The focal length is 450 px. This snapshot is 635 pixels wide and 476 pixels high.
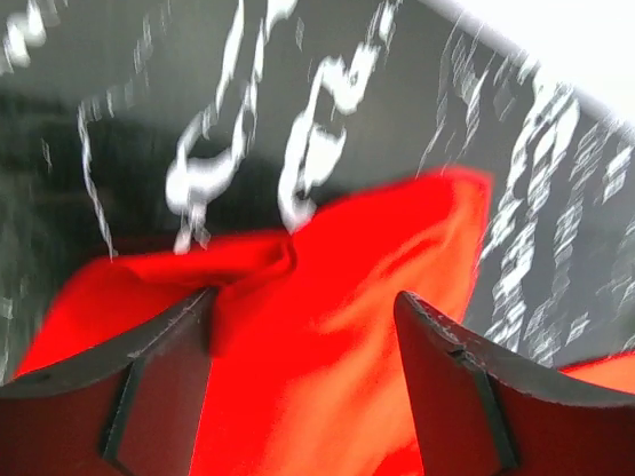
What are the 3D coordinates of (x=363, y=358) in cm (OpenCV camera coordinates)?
(1.8, 4.8, 17.7)

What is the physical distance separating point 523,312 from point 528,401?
0.685ft

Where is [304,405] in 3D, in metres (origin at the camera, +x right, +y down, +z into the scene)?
(-0.005, 0.063, 0.165)

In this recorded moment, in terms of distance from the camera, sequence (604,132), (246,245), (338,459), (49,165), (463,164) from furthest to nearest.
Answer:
(604,132) → (463,164) → (338,459) → (246,245) → (49,165)

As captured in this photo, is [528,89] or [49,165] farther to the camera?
[528,89]

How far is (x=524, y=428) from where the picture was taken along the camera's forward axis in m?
0.063

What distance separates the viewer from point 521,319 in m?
0.251

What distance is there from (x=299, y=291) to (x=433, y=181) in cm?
8.0

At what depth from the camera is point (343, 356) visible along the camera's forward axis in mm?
170

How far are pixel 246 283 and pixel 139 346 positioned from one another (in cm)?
6.2

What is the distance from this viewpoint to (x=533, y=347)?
26.2 cm

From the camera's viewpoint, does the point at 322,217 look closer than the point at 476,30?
Yes

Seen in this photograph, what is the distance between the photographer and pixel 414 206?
180 millimetres

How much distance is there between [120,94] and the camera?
0.431 ft

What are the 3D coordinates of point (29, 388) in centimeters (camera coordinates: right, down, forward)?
(-4.3, 2.2, 6.5)

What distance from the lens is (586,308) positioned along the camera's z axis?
28.6 centimetres

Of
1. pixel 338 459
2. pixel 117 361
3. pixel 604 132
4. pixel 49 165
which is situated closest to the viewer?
pixel 117 361

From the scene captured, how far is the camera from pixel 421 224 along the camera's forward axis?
17.9 centimetres

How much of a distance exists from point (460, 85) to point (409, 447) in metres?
0.168

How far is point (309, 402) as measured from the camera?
6.55 inches

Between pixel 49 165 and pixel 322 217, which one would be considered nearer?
pixel 49 165

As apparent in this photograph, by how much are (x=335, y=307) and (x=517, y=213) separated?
0.128 metres

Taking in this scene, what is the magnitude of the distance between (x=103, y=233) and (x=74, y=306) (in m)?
0.023
